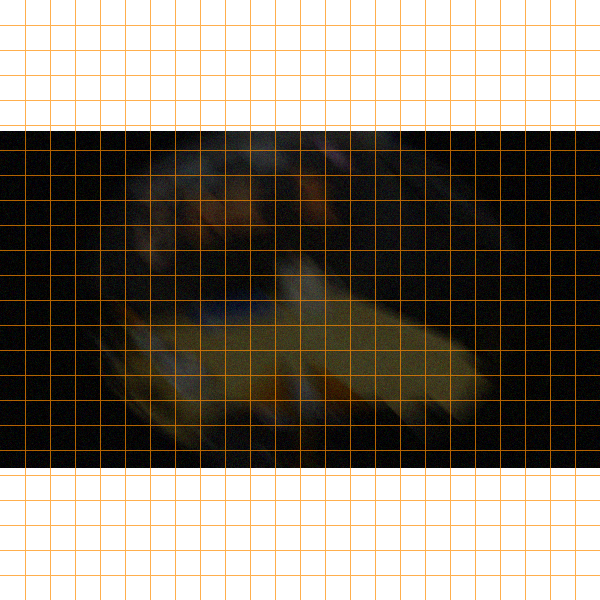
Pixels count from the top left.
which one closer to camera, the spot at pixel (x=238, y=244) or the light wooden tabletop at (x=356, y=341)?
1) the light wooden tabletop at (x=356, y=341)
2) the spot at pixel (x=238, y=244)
1)
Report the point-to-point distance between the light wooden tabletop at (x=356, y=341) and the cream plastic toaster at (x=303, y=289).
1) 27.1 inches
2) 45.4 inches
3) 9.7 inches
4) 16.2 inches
3)
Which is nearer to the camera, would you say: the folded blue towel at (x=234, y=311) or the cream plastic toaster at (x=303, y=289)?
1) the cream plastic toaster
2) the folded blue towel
1)
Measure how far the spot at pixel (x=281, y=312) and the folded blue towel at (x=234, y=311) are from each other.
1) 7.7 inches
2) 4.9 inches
1)
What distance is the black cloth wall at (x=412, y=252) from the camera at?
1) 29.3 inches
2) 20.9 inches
2)
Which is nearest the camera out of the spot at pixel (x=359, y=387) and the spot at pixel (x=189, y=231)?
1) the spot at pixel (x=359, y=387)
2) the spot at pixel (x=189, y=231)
1)
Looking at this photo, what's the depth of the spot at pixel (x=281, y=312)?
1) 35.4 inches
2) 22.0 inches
2)
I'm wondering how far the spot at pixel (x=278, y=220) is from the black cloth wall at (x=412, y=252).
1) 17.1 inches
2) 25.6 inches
2)
